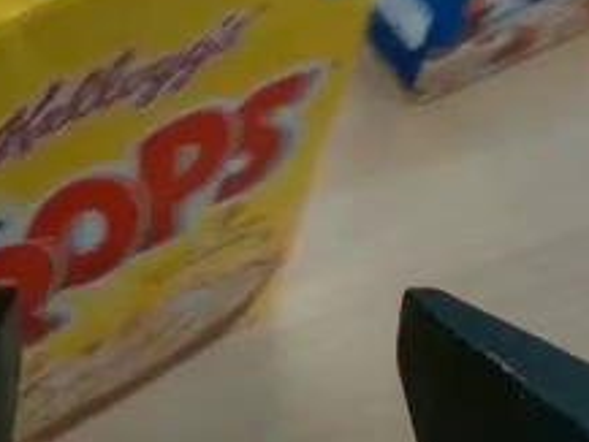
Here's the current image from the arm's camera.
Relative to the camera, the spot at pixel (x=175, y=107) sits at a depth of 10.1 cm.
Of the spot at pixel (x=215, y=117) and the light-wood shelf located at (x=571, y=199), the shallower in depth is the spot at pixel (x=215, y=117).
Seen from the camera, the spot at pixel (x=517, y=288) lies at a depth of 20.8 cm.
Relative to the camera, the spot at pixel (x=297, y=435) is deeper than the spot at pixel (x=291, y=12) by 8.3 cm.
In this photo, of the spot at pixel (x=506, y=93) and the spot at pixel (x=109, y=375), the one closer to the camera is the spot at pixel (x=109, y=375).
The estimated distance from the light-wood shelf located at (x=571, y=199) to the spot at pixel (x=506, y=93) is 3.2 cm.
